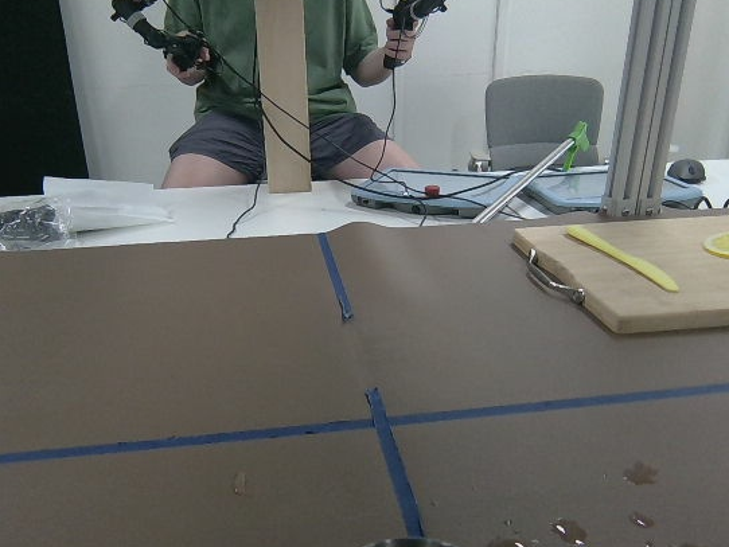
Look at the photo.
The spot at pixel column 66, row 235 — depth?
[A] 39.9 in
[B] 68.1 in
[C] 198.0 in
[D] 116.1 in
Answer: A
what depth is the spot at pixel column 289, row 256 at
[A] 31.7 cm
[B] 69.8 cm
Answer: B
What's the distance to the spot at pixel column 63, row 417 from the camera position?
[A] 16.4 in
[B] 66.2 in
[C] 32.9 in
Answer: A
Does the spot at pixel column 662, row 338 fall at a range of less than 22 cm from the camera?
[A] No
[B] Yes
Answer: A
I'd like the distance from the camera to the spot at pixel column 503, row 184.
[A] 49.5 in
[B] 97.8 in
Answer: A
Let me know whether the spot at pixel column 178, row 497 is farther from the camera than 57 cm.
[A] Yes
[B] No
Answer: B
